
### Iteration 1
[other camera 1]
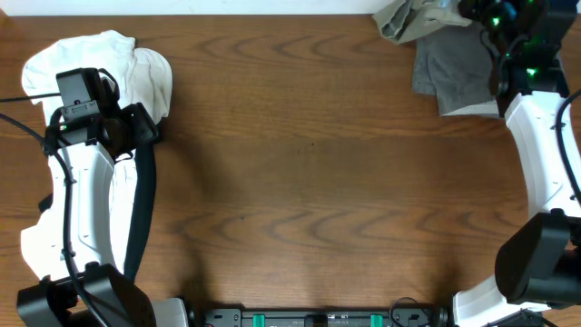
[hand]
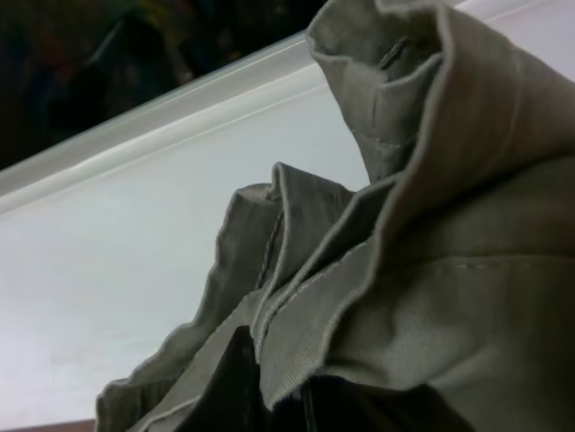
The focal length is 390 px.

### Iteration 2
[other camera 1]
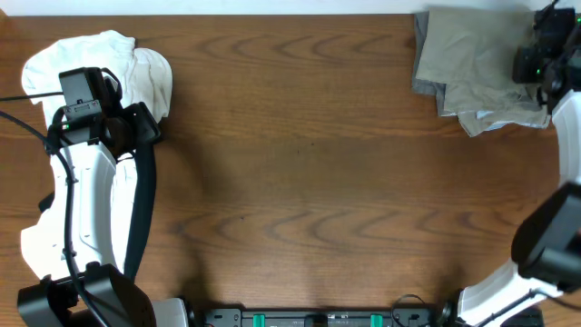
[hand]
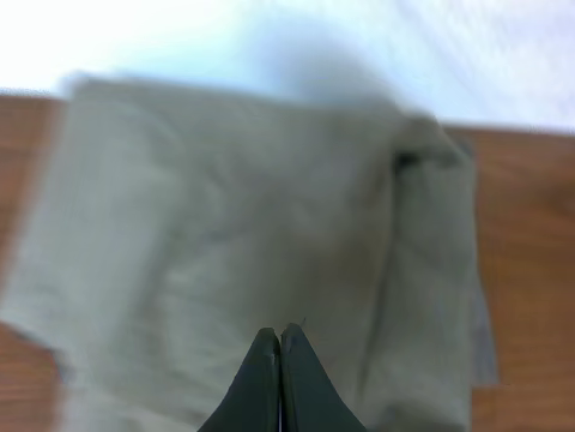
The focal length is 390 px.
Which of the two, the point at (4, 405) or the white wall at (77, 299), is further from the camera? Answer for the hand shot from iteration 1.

the point at (4, 405)

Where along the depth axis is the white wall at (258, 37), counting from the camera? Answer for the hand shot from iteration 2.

0.33 meters

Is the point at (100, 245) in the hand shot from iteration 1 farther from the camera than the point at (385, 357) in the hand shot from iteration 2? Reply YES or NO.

YES

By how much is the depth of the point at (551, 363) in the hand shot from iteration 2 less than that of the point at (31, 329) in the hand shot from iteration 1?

0.12 meters

